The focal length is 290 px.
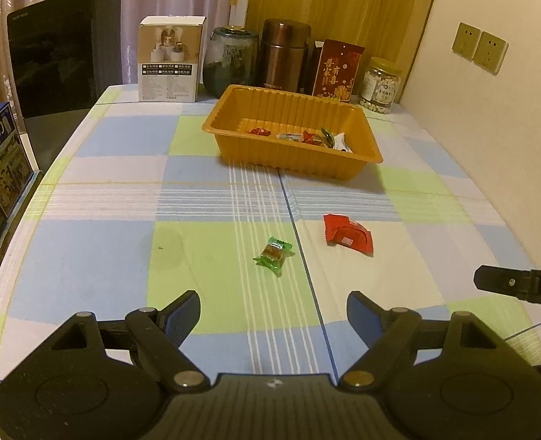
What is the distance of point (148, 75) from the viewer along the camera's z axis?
1.751ft

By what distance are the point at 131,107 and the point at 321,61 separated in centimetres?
44.8

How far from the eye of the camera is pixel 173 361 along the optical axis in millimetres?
66

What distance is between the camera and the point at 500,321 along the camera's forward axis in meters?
0.299

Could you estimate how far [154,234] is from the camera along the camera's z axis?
332 mm

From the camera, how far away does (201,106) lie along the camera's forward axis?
59.0 centimetres

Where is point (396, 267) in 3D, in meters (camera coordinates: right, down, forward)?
(0.164, 0.061, 0.351)

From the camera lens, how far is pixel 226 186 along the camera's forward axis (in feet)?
1.361

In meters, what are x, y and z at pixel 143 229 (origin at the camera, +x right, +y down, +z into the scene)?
(-0.156, 0.011, 0.336)

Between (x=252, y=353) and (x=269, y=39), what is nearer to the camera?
(x=252, y=353)

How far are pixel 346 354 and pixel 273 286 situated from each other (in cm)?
10.7

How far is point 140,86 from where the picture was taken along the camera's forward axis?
54.8cm

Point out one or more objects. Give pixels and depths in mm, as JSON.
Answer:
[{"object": "red snack packet", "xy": [347, 235], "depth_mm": 356}, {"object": "orange tray", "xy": [243, 150], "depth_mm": 434}, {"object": "white box", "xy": [169, 58], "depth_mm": 516}, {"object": "nut jar", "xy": [381, 86], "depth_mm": 668}, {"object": "black chair", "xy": [60, 49], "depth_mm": 557}, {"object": "green-wrapped candy", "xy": [273, 256], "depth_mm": 323}]

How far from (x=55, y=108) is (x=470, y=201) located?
1.151 meters

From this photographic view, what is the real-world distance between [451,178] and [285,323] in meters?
0.505

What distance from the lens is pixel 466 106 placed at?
1.825ft

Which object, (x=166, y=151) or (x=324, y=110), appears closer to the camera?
(x=166, y=151)
